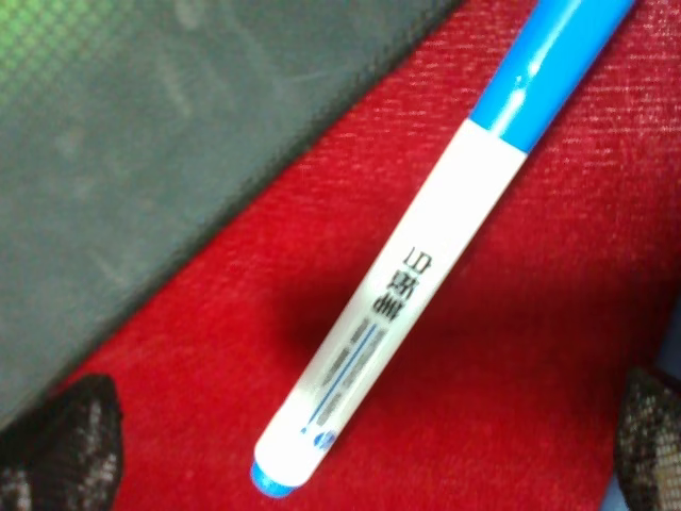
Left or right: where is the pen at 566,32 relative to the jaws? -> Right
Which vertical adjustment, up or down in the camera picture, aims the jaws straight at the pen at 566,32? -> Up
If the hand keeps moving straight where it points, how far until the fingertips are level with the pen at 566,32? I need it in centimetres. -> 3.3cm
